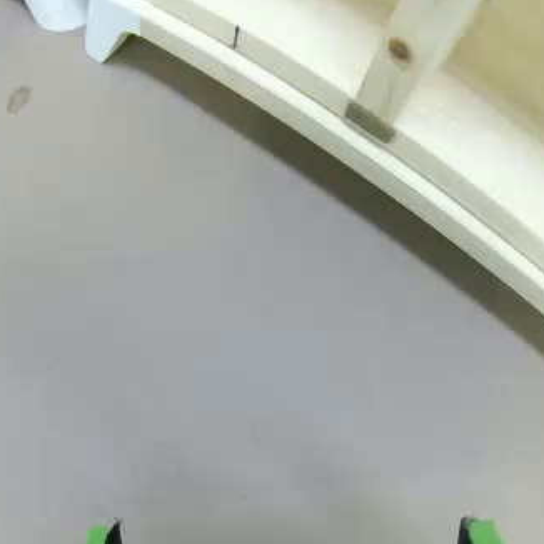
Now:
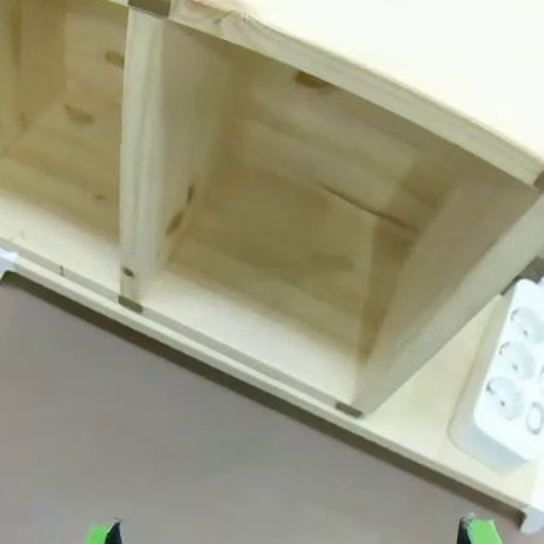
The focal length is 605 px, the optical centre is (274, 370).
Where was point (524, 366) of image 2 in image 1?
out of view
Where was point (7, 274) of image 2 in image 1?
[126, 42]
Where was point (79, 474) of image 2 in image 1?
[208, 432]
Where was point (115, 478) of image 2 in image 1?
[277, 449]
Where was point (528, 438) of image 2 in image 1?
out of view
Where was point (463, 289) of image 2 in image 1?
out of view
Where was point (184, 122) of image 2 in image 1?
out of view
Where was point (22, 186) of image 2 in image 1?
out of view
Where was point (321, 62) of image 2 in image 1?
out of view
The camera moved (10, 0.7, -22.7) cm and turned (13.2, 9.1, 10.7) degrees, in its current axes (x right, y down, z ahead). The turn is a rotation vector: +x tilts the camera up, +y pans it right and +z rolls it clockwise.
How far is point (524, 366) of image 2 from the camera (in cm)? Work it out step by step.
In image 1: out of view, so can't triangulate
Depth by eye ≈ 48.8 cm
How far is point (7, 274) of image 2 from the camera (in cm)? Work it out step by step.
In image 1: (126, 42)
Lens distortion: too large to triangulate
Depth by eye ≈ 51.3 cm
